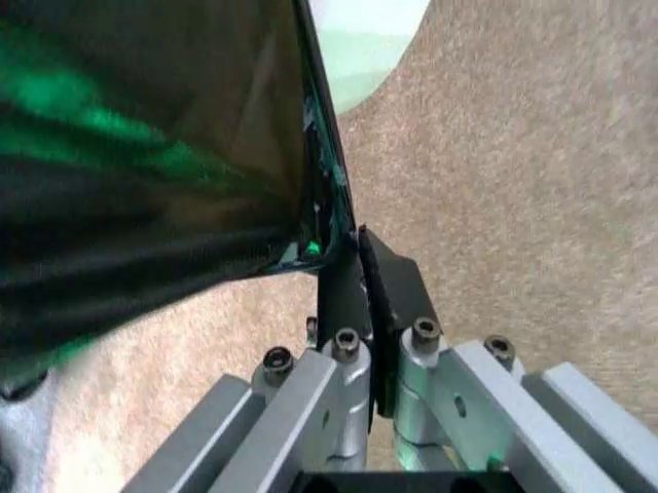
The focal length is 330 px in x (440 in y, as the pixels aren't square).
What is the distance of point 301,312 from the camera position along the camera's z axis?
1.359ft

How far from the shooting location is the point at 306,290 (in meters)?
0.421

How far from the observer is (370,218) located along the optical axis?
0.389 metres

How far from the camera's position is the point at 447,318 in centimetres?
33.2
